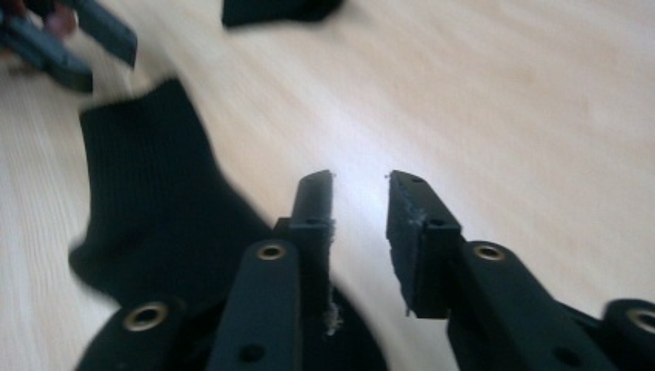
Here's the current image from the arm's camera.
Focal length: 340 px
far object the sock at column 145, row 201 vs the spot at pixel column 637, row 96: spot at pixel column 637, row 96
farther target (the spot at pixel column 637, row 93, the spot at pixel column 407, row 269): spot at pixel column 637, row 93
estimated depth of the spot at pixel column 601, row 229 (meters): 0.172
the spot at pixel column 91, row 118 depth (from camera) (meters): 0.234
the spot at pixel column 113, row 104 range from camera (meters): 0.241
